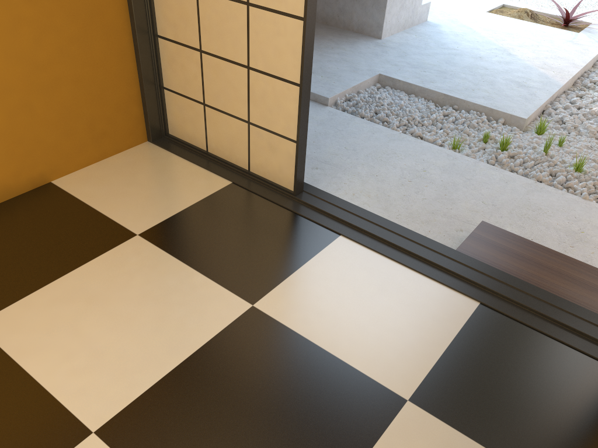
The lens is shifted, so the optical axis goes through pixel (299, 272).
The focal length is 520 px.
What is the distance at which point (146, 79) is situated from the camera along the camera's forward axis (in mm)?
2647

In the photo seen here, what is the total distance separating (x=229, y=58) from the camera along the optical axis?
234 cm

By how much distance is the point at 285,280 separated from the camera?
2.06 m

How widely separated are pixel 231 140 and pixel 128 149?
61 cm

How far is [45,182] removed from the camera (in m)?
2.49

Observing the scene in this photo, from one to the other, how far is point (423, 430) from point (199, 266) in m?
1.07

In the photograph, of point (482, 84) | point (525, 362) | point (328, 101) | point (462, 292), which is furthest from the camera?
point (482, 84)

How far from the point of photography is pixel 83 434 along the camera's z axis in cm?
150

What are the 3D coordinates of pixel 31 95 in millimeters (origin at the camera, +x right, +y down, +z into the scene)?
(-1166, -772, 2251)

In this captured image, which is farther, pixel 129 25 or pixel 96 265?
pixel 129 25

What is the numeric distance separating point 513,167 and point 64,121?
8.29 ft

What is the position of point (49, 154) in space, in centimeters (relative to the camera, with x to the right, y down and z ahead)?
(-118, -56, 244)

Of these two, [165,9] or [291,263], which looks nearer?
[291,263]

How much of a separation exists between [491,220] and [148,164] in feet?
5.97

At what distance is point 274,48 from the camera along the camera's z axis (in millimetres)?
2159

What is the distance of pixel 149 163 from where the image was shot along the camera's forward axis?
2.69 metres

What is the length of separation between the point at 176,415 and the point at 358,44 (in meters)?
4.05

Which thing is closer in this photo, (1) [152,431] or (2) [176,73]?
(1) [152,431]

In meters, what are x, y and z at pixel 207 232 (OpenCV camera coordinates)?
(-0.40, -0.18, 2.27)

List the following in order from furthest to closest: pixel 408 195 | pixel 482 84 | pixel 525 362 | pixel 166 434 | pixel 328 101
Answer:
pixel 482 84, pixel 328 101, pixel 408 195, pixel 525 362, pixel 166 434

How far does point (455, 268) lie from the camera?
2.15m

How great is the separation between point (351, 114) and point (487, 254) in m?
1.84

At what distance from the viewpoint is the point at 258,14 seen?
6.97ft
